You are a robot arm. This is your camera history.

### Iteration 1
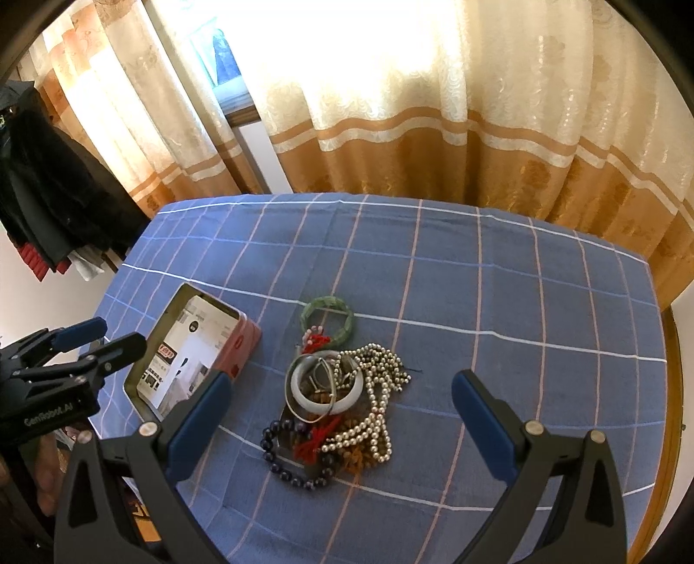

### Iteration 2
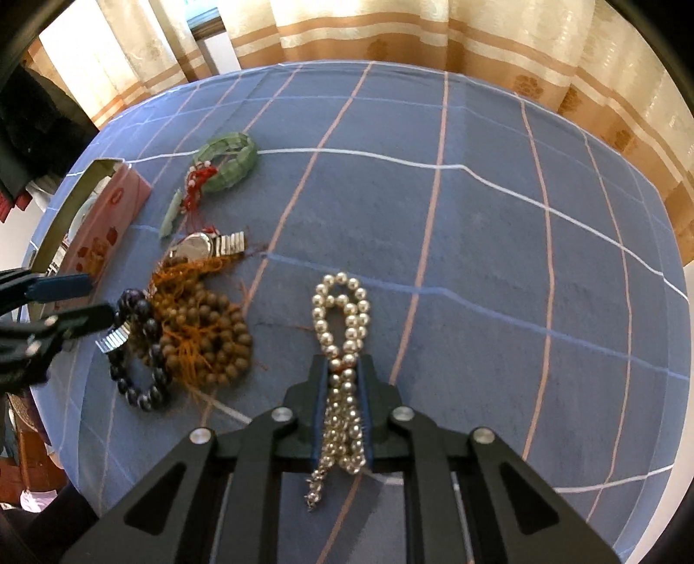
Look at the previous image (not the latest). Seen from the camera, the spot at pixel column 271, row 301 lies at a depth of 14.0 in.
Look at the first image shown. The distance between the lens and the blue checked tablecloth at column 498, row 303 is 10.8 in.
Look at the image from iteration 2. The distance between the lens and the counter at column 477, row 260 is 5.3 in.
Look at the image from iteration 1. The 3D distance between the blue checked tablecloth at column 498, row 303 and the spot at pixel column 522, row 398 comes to 4.5 in.
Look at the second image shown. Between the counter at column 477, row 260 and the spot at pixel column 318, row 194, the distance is 4.2 in.
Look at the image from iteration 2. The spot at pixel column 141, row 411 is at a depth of 5.2 in.
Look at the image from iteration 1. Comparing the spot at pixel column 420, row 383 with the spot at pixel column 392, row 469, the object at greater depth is the spot at pixel column 420, row 383.
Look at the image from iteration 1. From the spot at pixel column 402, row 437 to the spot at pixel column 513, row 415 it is 7.5 in.
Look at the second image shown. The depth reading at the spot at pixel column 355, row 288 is 5.4 in.
